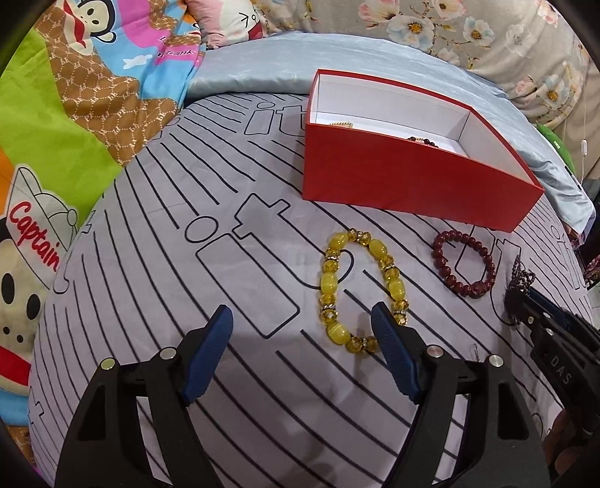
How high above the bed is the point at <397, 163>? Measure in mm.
Relative to the bed, the height of the point at <397, 163> is 47 millimetres.

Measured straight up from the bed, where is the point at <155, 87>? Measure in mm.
The point at <155, 87> is 43 millimetres above the bed.

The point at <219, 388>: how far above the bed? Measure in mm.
Relative to the bed, the height of the point at <219, 388> is 0 millimetres.

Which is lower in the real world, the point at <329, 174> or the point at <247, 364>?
Of the point at <329, 174> and the point at <247, 364>, the point at <247, 364> is lower.

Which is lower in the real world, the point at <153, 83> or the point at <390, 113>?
Of the point at <153, 83> and the point at <390, 113>, the point at <390, 113> is lower.

